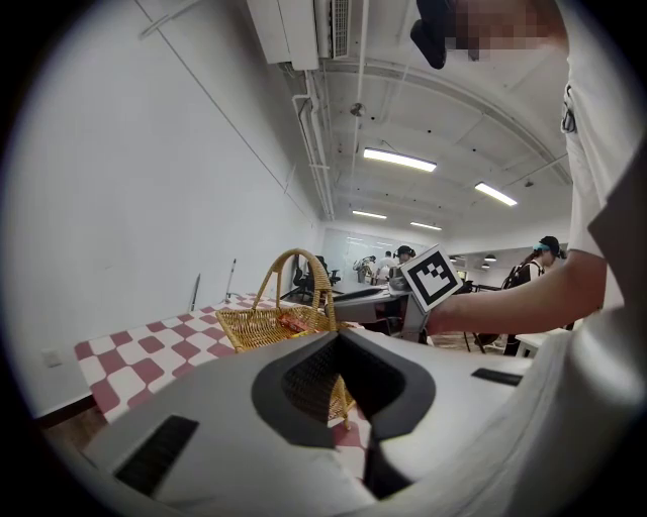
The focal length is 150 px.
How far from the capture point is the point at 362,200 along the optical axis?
16.507 ft

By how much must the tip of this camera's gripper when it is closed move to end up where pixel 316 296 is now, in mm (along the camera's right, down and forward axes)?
(-30, -1, 75)

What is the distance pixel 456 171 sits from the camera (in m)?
2.628

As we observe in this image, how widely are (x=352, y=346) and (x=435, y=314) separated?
0.170 meters

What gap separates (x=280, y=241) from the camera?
2.708 meters

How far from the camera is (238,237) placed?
153.8cm

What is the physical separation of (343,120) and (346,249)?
363.0 cm

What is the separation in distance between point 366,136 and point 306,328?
3.429 meters

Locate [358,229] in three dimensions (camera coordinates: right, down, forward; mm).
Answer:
(806, -843, 5145)

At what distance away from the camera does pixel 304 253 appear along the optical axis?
0.732 ft

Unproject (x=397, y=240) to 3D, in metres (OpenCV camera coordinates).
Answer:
(2.104, -0.450, 4.885)

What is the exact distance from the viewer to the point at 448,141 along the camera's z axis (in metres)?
2.030

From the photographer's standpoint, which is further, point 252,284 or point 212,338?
point 252,284

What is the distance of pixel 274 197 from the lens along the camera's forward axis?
7.117ft

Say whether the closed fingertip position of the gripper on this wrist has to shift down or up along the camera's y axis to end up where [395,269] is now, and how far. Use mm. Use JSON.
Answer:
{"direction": "up", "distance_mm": 29}

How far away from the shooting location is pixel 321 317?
0.306 metres

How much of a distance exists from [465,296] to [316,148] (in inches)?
107.95

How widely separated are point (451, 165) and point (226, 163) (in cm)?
393.1

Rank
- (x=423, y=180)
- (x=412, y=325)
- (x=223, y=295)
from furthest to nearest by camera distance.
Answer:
(x=423, y=180), (x=223, y=295), (x=412, y=325)

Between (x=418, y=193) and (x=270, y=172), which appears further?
(x=418, y=193)

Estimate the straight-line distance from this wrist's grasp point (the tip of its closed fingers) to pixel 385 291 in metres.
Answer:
0.136

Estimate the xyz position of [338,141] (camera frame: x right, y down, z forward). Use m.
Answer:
(0.069, -2.450, 2.875)

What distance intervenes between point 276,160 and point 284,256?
2315mm

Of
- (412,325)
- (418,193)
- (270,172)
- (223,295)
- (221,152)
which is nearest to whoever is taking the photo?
(412,325)

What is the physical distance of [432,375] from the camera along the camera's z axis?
0.143ft

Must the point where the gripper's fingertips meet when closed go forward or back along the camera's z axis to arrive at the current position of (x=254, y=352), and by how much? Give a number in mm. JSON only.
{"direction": "back", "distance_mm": 45}
